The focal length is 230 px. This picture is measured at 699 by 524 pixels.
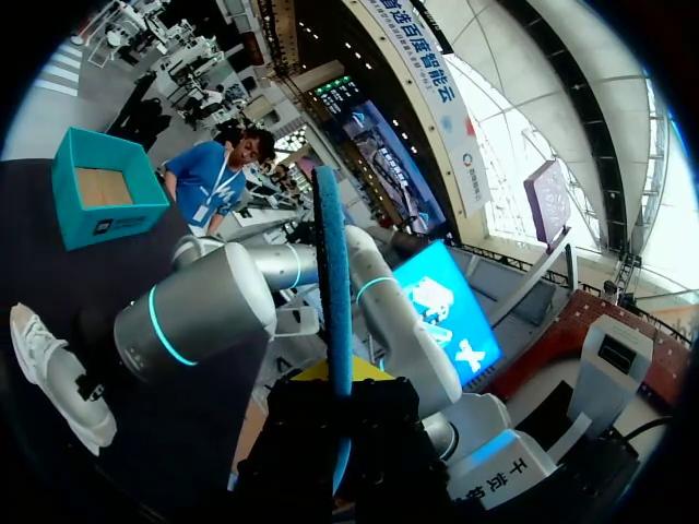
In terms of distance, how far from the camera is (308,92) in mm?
6335

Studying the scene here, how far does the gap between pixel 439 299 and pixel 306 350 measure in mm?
2348

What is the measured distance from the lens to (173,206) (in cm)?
78.3

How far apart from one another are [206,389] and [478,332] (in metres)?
1.599

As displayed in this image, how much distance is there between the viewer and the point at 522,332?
197.3cm

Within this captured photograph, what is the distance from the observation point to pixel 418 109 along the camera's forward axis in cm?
562.7

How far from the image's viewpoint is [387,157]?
6.823 metres

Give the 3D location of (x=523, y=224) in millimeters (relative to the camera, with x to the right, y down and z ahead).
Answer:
(5160, -1266, 5229)

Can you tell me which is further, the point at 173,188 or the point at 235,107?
the point at 235,107

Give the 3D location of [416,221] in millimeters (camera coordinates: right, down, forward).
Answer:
(2235, -1498, 7110)

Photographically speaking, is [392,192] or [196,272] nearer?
[196,272]

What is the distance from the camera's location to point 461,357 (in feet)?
4.615

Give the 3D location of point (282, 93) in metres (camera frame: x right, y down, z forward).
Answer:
(-2.233, -6.002, 6.058)

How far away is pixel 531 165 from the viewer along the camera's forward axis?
14.473ft

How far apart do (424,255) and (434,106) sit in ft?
22.587

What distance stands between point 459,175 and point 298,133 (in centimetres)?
547.9

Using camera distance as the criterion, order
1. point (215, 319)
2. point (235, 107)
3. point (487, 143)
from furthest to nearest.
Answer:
point (487, 143) > point (235, 107) > point (215, 319)

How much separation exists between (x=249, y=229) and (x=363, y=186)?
5315mm

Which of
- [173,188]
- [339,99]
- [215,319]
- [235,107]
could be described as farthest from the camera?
[339,99]

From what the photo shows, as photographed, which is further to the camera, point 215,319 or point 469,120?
point 469,120

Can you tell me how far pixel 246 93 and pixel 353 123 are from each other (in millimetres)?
3716

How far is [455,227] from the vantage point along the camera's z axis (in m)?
7.057

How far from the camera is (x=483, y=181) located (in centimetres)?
649.4
